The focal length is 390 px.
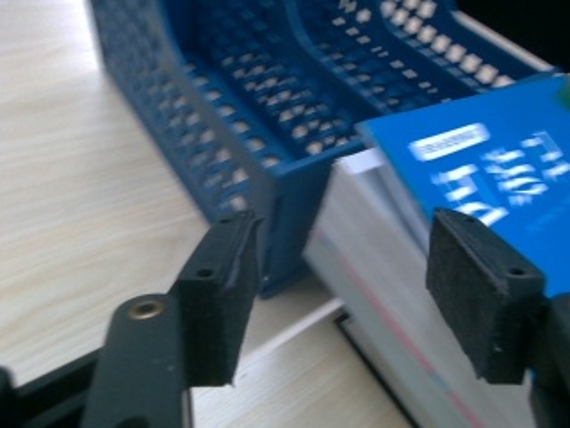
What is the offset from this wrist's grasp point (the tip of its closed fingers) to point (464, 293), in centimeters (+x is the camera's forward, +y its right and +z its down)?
(-3.5, 2.1, 0.9)

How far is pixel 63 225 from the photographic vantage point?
23.5 cm

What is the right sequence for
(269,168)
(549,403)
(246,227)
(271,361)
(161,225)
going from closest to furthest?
1. (549,403)
2. (246,227)
3. (269,168)
4. (271,361)
5. (161,225)

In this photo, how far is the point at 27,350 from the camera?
0.620 ft

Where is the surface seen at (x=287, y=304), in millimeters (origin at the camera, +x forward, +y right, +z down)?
(223, 2, 52)

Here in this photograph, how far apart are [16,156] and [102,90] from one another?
3.59 inches

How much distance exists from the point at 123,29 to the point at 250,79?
0.310 feet

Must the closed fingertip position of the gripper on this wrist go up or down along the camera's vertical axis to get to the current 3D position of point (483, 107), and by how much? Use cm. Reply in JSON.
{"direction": "up", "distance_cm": 5.4}

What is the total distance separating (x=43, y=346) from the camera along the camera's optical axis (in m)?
0.191

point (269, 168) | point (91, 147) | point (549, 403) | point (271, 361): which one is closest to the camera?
point (549, 403)

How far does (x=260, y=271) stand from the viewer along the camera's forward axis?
206 mm

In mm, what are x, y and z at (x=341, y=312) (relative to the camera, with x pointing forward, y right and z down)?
(224, 33, 58)

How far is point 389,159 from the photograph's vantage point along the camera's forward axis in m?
0.123

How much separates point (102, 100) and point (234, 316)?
11.57 inches

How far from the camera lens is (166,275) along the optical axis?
224 mm

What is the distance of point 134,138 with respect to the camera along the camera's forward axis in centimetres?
29.3

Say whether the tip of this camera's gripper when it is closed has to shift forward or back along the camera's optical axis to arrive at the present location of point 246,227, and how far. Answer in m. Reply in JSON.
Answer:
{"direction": "back", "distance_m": 0.021}

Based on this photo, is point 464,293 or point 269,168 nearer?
point 464,293

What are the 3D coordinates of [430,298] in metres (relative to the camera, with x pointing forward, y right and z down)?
(0.108, 0.042, 0.024)

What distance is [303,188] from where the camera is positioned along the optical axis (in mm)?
172

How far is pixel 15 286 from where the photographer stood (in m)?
0.208

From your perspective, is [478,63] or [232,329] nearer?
[232,329]

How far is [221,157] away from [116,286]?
91 mm

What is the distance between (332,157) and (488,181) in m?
0.064

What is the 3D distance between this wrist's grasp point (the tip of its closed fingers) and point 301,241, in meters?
0.093

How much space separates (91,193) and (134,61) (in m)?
0.092

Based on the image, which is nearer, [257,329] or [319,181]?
[319,181]
